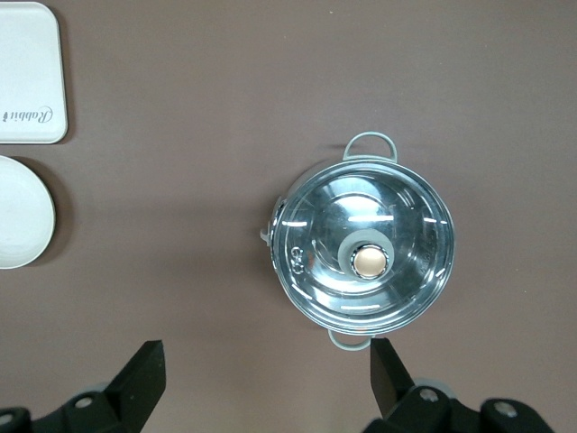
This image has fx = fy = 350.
vertical aim offset for the pot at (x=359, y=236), gripper frame (millimetres; use signs: + is down) = -3
the pot left/right from fingers (millimetres; count right as positive) = 101
forward reach from the jaw tips to the pot (millimetres) = 283
